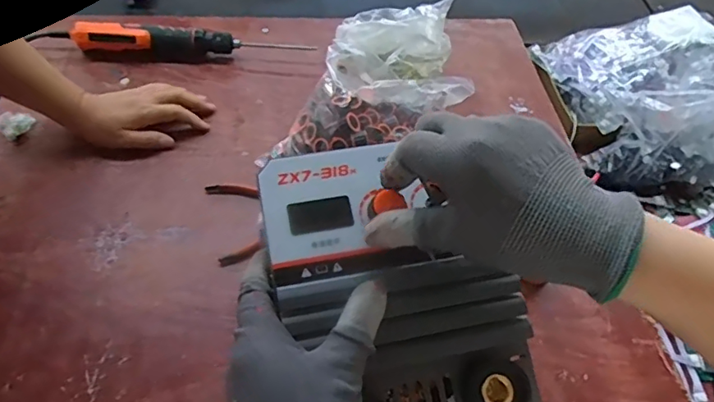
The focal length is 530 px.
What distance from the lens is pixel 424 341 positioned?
0.315 m

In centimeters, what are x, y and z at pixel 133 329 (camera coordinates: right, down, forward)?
(-22.8, 13.1, 54.1)

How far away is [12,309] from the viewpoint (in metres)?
0.542

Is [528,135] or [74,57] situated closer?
[528,135]

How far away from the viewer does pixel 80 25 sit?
76.6 centimetres

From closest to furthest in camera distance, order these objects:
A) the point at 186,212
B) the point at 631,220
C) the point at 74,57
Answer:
the point at 631,220 < the point at 186,212 < the point at 74,57

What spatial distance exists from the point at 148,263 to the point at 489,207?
443 mm

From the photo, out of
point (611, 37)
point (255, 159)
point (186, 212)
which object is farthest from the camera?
point (611, 37)

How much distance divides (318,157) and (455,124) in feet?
0.313

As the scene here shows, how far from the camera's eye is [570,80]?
888mm

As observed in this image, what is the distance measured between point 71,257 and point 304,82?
390 mm

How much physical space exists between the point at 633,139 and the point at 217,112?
626 millimetres

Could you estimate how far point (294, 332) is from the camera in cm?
29.7

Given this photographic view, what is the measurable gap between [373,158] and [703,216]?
0.699 m

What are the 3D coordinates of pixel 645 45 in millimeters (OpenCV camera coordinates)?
(479, -258, 879)

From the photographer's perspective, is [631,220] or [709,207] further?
[709,207]

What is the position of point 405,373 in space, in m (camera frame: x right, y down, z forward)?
(0.028, 0.101, 0.311)

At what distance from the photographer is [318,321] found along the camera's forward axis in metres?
0.302

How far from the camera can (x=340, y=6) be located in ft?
3.307

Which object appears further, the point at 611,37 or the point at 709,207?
the point at 611,37

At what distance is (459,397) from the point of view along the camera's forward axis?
12.46 inches

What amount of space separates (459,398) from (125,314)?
38.0 centimetres

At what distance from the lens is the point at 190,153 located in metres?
0.686
